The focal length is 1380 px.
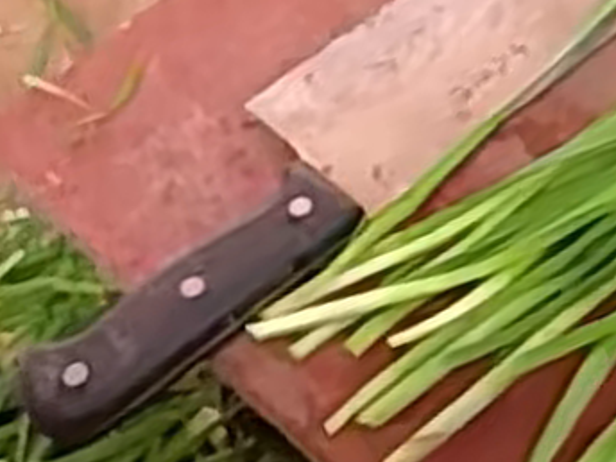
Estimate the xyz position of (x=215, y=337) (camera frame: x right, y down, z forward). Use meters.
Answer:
(-0.027, 0.031, 0.412)

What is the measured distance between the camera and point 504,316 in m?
0.40

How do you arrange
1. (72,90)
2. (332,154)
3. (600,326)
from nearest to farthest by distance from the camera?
(600,326) < (332,154) < (72,90)

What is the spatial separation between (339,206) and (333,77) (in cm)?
6.5

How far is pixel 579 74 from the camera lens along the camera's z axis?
0.46 metres

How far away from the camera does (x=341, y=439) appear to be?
0.40m

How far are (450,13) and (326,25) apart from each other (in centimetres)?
4.5

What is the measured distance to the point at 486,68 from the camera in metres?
0.47

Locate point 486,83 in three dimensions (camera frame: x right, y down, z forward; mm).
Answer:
(60, -50, 462)

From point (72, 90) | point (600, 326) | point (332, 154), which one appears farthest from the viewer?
point (72, 90)

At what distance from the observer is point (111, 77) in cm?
50.0

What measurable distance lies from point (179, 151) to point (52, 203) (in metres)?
0.05

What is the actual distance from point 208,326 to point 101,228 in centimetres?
6.9

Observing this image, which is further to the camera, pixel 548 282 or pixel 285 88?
pixel 285 88

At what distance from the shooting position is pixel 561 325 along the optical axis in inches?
15.48

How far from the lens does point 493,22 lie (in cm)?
47.9

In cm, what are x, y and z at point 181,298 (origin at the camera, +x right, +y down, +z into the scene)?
(-3.7, 2.0, 41.3)

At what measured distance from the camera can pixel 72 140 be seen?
1.590ft

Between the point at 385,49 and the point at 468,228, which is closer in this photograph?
the point at 468,228

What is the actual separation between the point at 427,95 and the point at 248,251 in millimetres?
87

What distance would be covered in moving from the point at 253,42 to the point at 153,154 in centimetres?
5.7

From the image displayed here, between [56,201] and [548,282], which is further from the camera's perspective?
[56,201]

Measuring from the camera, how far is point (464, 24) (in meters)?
0.48
